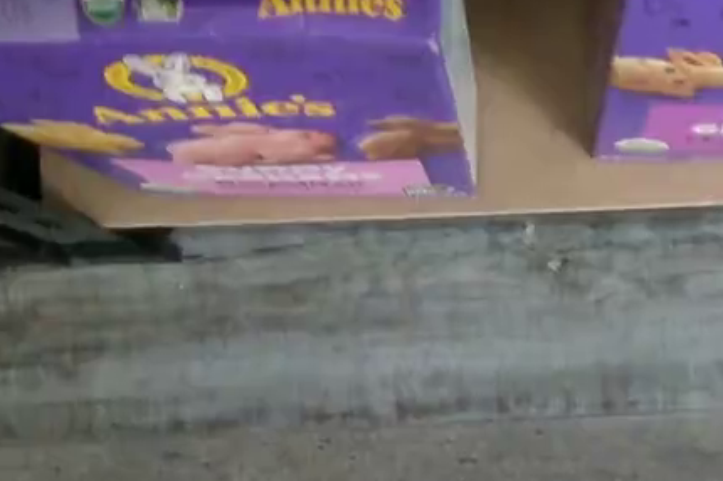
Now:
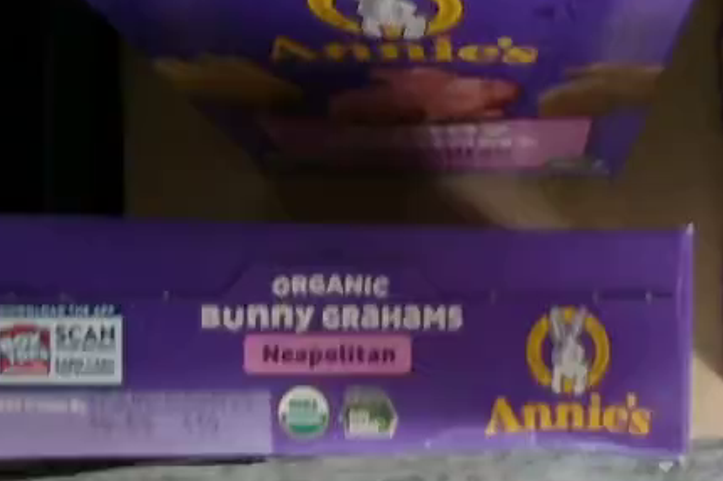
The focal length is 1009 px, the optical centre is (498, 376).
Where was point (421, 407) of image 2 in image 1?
[205, 3]
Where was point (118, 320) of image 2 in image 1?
out of view
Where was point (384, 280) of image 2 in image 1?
out of view
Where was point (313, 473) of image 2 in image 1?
[226, 273]
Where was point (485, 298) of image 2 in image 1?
out of view
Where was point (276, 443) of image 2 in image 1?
[82, 37]
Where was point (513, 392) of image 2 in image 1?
out of view
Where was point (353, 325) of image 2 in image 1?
out of view
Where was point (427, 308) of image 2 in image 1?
out of view
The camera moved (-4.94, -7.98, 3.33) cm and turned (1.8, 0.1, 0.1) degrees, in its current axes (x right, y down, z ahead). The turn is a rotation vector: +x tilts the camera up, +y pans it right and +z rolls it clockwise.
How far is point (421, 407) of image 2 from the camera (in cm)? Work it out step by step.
In image 1: (205, 3)
Lens distortion: small
With the camera's turn undone = (205, 3) rotated by (-1.8, -0.1, -0.1) degrees = (206, 39)
Parallax in y = 39 - 407 = -368 px
Pixels from centre = 39 - 376 = -337 px
Depth = (focal length * move down - pixels from centre * move ahead) / parallax = (1009 * (-7.98) - (-337) * 3.33) / (-368) = (-8051.82 - (-1122.21)) / (-368) = -6929.61 / (-368) = 18.8 cm
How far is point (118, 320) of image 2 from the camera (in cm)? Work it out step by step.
In image 1: out of view, so can't triangulate
Depth ~ 19.2 cm
